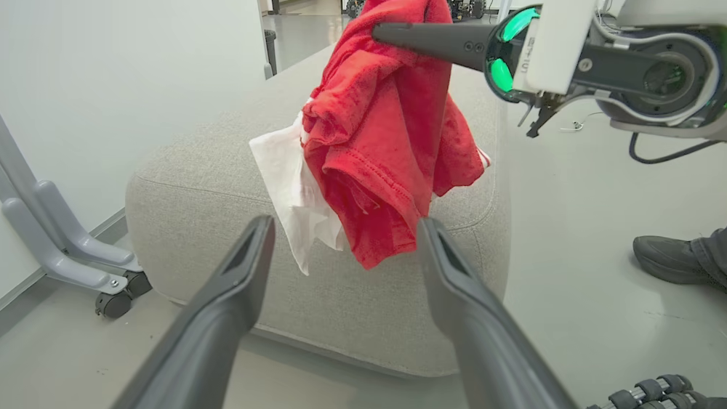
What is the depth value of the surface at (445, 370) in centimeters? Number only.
47.0
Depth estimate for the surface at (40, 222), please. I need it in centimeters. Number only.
65.5
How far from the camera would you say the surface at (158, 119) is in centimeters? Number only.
92.5
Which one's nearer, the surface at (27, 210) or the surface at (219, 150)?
surface at (219, 150)
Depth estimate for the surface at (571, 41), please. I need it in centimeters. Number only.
15.8
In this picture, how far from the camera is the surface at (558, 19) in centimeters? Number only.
15.7
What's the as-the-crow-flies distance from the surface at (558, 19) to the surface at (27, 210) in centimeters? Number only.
87.7
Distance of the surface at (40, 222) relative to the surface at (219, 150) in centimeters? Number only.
49.1
